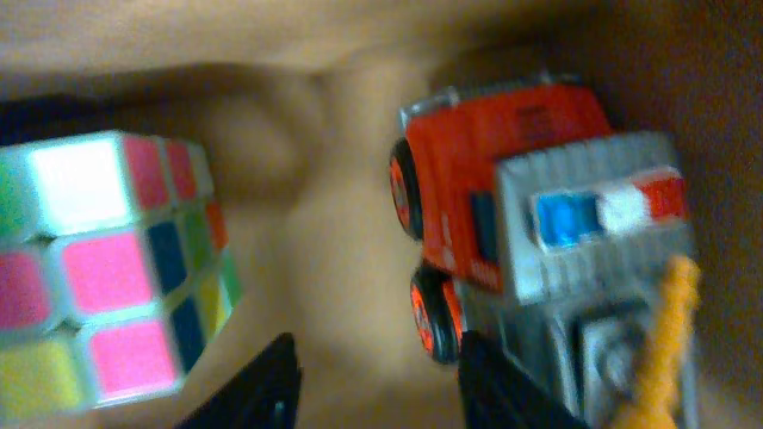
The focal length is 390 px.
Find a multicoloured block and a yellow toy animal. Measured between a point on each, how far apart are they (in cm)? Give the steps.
Multicoloured block: at (121, 290), depth ~ 8.0 cm
Yellow toy animal: at (647, 412), depth ~ 7.1 cm
Gap in the image plane ~ 10.6 cm
Depth gap = 8.0 - 7.1 = 0.9 cm
Total distance = sqrt(gap in the image plane**2 + depth gap**2) = sqrt(10.6**2 + 0.9**2) = 10.6 cm
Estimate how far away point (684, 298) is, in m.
0.068
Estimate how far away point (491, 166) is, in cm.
7.6
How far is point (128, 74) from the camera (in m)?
0.093
